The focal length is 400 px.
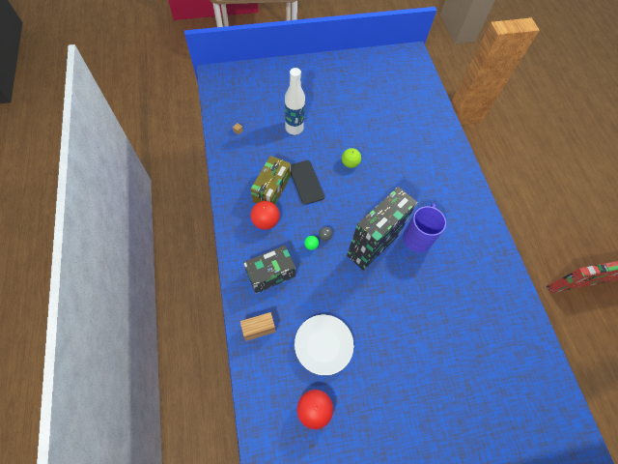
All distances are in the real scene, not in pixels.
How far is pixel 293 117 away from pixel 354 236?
18.02 inches

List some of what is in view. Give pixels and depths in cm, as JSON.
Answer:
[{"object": "box", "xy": [380, 227], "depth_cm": 96.0}, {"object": "mug", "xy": [426, 223], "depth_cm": 116.3}, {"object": "block", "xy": [258, 326], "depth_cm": 98.7}]

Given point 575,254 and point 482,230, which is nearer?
point 482,230

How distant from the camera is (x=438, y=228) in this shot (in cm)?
111.6

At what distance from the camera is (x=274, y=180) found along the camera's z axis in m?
1.149

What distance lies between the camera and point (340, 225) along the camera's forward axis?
1.180 meters

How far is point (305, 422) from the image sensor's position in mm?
897

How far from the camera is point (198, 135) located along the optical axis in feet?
6.990

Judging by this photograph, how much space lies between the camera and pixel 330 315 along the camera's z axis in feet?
3.490

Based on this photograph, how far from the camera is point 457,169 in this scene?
4.213ft

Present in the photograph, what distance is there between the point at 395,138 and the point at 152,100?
4.960 feet

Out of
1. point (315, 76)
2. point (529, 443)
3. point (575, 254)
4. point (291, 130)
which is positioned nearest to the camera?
point (529, 443)

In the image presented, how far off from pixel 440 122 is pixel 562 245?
1059 millimetres

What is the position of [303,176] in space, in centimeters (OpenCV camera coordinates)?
(-1.6, -17.0, 123.8)

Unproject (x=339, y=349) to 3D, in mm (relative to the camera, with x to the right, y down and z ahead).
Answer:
(77, 297, 1023)

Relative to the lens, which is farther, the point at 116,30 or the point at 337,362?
the point at 116,30

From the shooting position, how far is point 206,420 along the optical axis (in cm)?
155.0

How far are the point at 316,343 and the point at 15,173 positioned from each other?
183.2 cm
